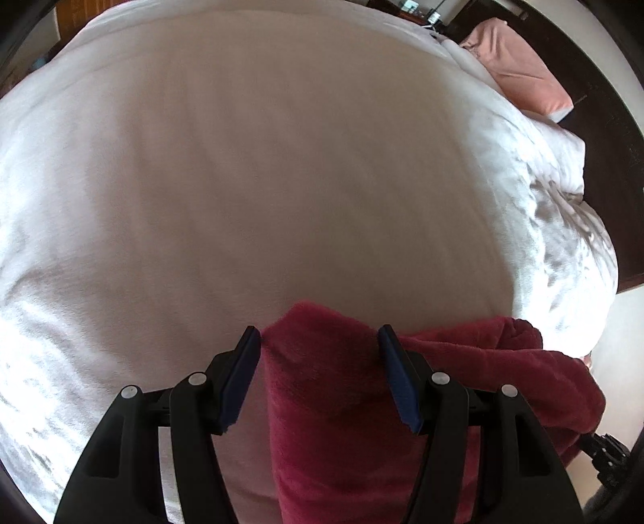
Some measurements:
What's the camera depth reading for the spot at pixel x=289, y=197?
17.6 cm
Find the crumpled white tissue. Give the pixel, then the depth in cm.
Not visible
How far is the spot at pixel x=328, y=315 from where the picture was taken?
13.3 cm
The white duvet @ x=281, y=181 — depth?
17.6 cm
